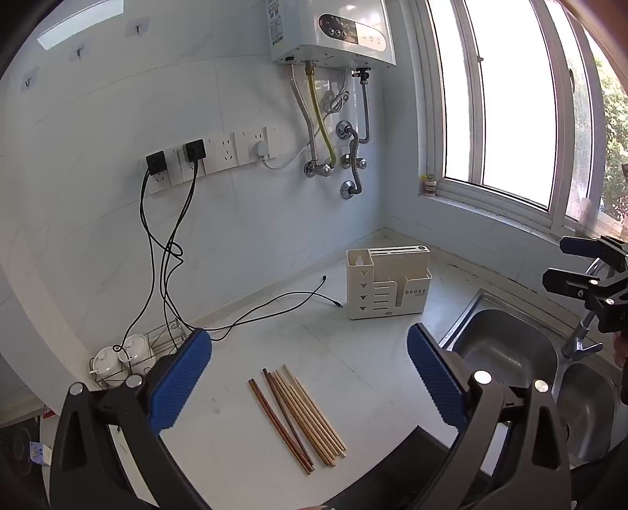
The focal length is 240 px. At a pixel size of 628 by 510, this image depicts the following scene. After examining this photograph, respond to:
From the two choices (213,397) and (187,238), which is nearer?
(213,397)

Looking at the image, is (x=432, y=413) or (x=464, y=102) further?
(x=464, y=102)

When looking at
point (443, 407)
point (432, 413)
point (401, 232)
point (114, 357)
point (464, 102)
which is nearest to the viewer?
point (443, 407)

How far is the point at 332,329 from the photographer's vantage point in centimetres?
60.5

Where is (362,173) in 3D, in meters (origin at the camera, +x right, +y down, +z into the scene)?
(0.184, -0.319, 0.806)

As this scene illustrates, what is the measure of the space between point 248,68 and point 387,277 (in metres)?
0.65

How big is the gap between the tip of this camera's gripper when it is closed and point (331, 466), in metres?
0.37

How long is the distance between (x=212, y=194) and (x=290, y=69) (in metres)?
0.37

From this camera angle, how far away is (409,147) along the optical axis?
74.1 centimetres

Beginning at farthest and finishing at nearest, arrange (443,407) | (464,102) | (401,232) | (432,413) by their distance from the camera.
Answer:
(401,232), (464,102), (432,413), (443,407)

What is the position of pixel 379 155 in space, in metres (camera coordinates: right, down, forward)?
(0.259, -0.408, 0.823)

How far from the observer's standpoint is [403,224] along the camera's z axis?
920 mm

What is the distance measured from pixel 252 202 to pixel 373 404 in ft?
1.84

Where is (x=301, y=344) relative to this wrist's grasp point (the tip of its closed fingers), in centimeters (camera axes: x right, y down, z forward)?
(-2.3, 16.6, 44.5)

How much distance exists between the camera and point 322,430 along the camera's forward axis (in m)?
0.38

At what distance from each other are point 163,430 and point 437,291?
831 millimetres

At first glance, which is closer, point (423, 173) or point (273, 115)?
point (273, 115)

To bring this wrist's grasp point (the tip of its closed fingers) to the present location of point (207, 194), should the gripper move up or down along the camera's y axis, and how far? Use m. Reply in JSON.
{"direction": "up", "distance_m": 0.202}

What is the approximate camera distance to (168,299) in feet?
1.84

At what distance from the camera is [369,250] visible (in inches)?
23.13

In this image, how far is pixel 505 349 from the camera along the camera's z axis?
0.54 meters

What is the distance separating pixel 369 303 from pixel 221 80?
66.6cm

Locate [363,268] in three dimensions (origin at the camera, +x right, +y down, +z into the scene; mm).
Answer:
(119, 11, 536)

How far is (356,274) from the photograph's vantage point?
54.6cm

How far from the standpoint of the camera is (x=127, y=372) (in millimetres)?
438

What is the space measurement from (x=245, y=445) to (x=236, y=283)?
44.5cm

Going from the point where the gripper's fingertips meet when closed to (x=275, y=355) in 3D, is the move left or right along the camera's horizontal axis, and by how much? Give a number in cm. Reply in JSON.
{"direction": "left", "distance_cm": 8.4}
